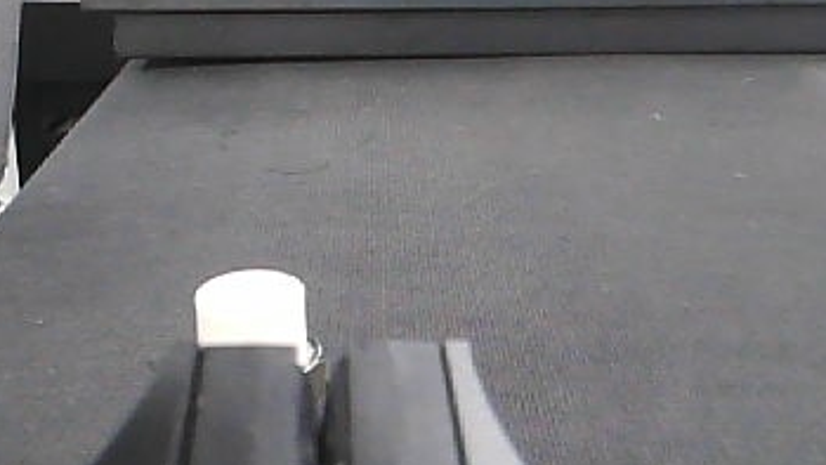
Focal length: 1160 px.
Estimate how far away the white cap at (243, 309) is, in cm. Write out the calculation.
True size ≈ 3.4 cm
Edges: (195, 300), (309, 323)
Size in pixels = √((309 − 195)² + (323 − 300)²) = 116 px
Distance = focal length × true size ÷ size in pixels = 1160 × 3.4 ÷ 116 = 34.0 cm
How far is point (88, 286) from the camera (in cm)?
56.7
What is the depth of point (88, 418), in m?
0.45
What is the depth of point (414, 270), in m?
0.57
